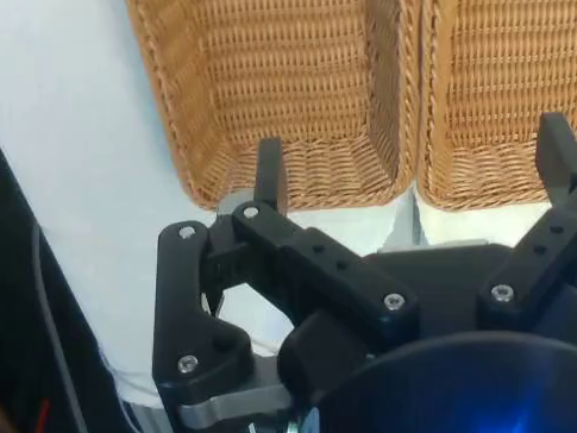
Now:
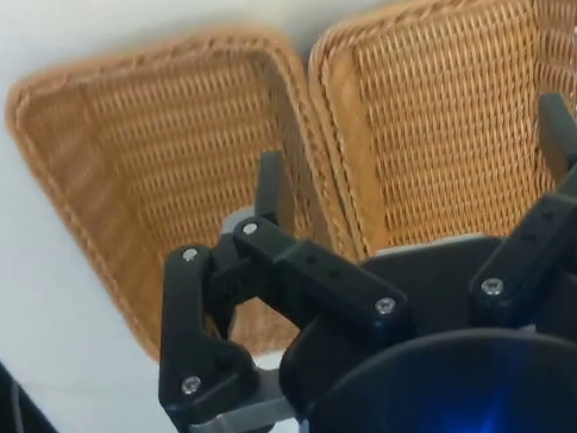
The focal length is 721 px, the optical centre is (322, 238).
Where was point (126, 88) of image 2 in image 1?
out of view
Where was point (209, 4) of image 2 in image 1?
out of view
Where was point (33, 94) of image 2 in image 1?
out of view
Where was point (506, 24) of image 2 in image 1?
out of view
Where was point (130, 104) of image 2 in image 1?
out of view
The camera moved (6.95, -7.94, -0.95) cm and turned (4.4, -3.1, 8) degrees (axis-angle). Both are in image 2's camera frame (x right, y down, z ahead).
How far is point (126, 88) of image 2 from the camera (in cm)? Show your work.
Match in image 1: out of view, so can't triangulate
Estimated depth ≈ 52.4 cm
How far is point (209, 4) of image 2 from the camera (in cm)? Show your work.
Match in image 1: out of view, so can't triangulate
Estimated depth ≈ 49.7 cm
